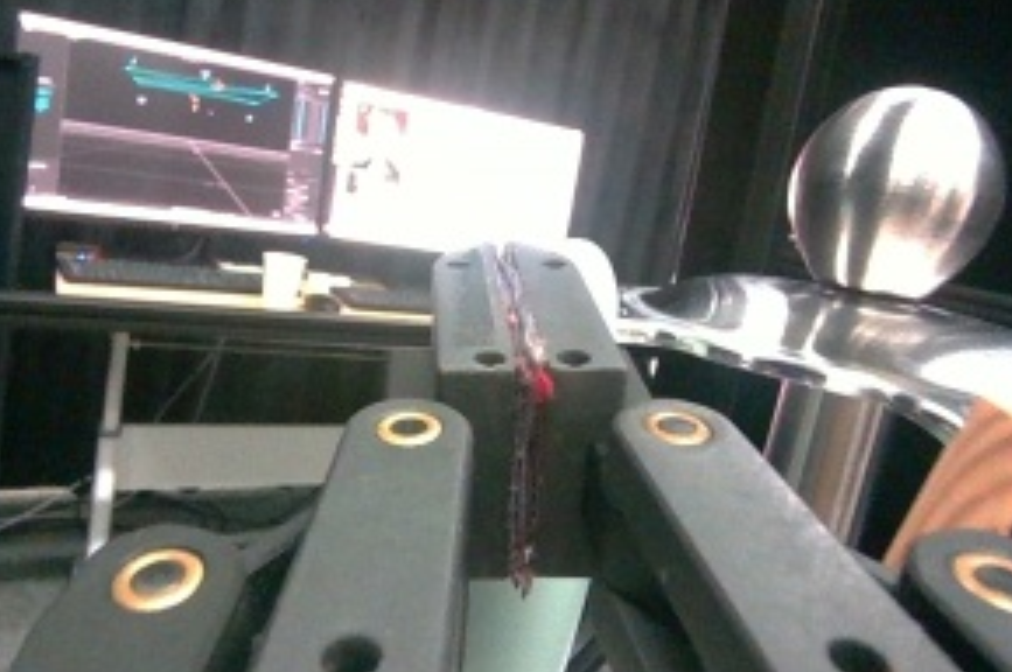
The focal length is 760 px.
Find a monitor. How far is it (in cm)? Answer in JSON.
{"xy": [176, 131], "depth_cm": 147.9}
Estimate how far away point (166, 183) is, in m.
1.487
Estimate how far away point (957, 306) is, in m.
1.165
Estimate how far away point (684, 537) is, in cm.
5.9
